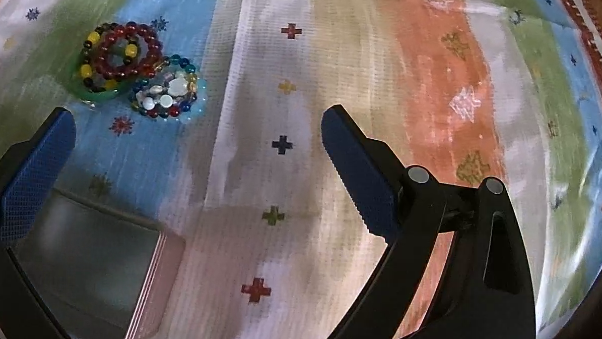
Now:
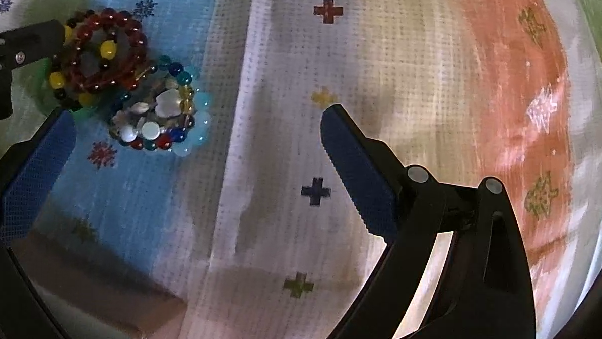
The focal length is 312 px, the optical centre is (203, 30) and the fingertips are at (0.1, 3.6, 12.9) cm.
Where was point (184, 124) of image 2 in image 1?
[189, 99]
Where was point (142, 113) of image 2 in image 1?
[158, 92]
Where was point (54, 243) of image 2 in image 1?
[73, 197]
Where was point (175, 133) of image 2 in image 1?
[183, 105]
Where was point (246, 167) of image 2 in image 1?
[232, 130]
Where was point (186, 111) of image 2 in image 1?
[191, 90]
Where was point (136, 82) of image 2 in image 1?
[154, 72]
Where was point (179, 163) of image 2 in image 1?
[182, 129]
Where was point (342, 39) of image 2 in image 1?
[300, 49]
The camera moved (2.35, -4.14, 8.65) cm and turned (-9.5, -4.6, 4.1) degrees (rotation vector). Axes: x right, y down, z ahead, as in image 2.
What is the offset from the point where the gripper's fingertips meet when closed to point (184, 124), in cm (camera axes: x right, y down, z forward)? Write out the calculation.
In image 1: (189, 99)
Lens distortion: small
With the camera's turn undone = (189, 99) rotated by (9.5, 4.6, -4.1) degrees = (217, 46)
Parallax in y = 46 − 124 = -78 px
Pixels from centre = 46 − 30 = 16 px
Depth = (focal length × move down − pixels from centre × move ahead) / parallax = (312 × (-4.14) − 16 × 8.65) / (-78) = (-1291.68 − 138.4) / (-78) = -1430.08 / (-78) = 18.3 cm
Right of the camera ≈ -1.1 cm
Down from the camera ≈ 5.7 cm
Offset = (right, down, depth) − fingertips = (-1.1, 5.7, 18.3) − (0.1, 3.6, 12.9) = (-1.2, 2.1, 5.4) cm
Is that point where the fingertips would close? no
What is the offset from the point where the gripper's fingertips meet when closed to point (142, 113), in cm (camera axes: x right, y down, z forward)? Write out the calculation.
In image 1: (158, 92)
Lens distortion: small
With the camera's turn undone = (158, 92) rotated by (9.5, 4.6, -4.1) degrees = (187, 41)
Parallax in y = 41 − 113 = -72 px
Pixels from centre = 41 − 30 = 11 px
Depth = (focal length × move down − pixels from centre × move ahead) / parallax = (312 × (-4.14) − 11 × 8.65) / (-72) = (-1291.68 − 95.15) / (-72) = -1386.83 / (-72) = 19.3 cm
Right of the camera ≈ -3.9 cm
Down from the camera ≈ 5.3 cm
Offset = (right, down, depth) − fingertips = (-3.9, 5.3, 19.3) − (0.1, 3.6, 12.9) = (-4.0, 1.7, 6.4) cm
Is that point where the fingertips would close? no
